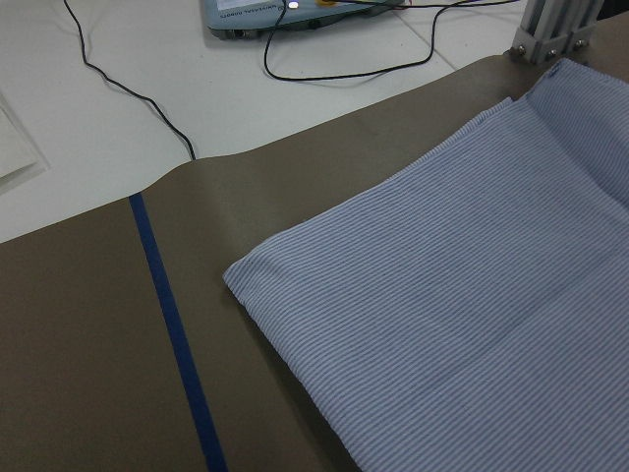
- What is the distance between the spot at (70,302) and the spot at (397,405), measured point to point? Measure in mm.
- 229 millimetres
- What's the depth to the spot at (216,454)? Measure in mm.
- 255 millimetres
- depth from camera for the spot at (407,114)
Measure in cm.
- 39.7 centimetres
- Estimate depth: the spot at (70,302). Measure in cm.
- 31.6 centimetres
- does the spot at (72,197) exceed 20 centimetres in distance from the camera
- Yes
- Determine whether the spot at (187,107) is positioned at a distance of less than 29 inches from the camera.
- Yes
